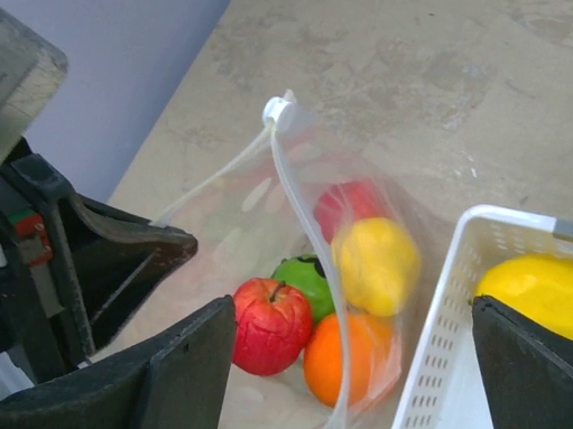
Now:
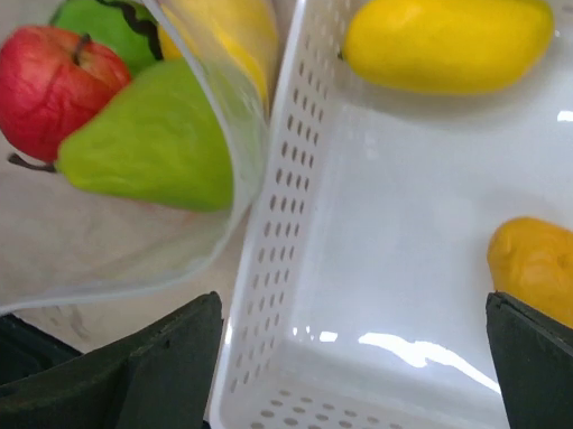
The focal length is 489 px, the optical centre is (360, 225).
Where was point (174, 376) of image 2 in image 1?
on the gripper
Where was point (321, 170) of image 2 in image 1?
[447, 387]
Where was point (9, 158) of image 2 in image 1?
hidden
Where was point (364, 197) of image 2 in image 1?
[482, 416]
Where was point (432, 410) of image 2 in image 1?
out of view
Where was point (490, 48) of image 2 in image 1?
out of view
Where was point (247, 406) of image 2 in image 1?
out of view
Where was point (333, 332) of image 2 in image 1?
out of view
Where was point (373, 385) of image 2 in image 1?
out of view
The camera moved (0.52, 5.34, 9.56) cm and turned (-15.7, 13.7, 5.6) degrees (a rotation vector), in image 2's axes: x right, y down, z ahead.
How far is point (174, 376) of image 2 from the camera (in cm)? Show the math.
Same point in image 1: it moves with the camera, so can't triangulate
Depth ≈ 11.1 cm
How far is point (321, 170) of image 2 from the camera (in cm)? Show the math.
Same point in image 1: (447, 387)
Lens distortion: small
Without the rotation = (447, 387) rotated by (15.7, -13.7, -5.6) degrees = (335, 243)
Disparity in y = 243 - 170 = 73 px
Pixels from centre = 243 - 225 = 18 px
Depth = (focal length · move down - pixels from centre · move ahead) / disparity = (489 · 5.34 - 18 · 9.56) / 73 = (2611.26 - 172.08) / 73 = 2439.18 / 73 = 33.4 cm
